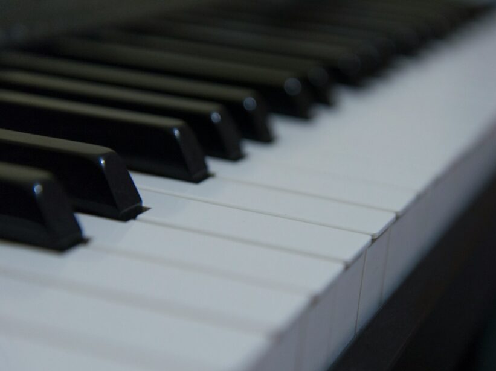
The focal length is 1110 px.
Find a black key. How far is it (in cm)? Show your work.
Position in the image: (198, 68)
Opposite edges: (53, 44), (311, 96)
Span in pixels = sqrt((311 - 53)**2 + (96 - 44)**2) = 263 px
True span ~ 8.0 cm
Distance = focal length * true span / span in pixels = 1110 * 8.0 / 263 = 33.8 cm
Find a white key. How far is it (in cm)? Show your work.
Position in the image: (246, 271)
Opposite edges: (80, 214), (354, 315)
Span in pixels = sqrt((354 - 80)**2 + (315 - 214)**2) = 292 px
True span ~ 6.0 cm
Distance = focal length * true span / span in pixels = 1110 * 6.0 / 292 = 22.8 cm
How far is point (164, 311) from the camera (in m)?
0.208
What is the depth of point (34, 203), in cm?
22.8
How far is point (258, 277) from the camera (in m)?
0.220
